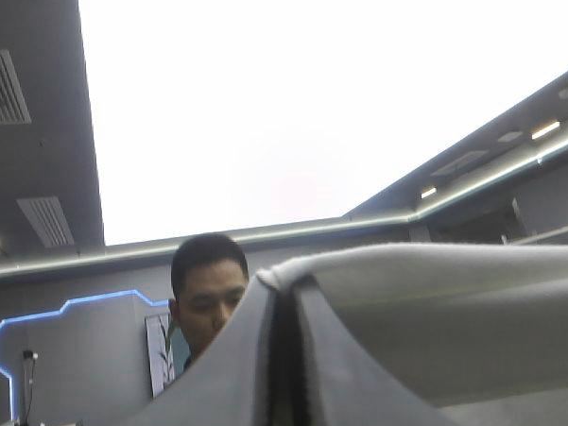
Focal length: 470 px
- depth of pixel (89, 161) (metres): 2.9
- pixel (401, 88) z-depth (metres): 2.7
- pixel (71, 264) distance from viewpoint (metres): 4.8
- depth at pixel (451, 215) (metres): 5.9
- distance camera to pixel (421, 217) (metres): 5.8
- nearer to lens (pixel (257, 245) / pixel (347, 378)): pixel (347, 378)
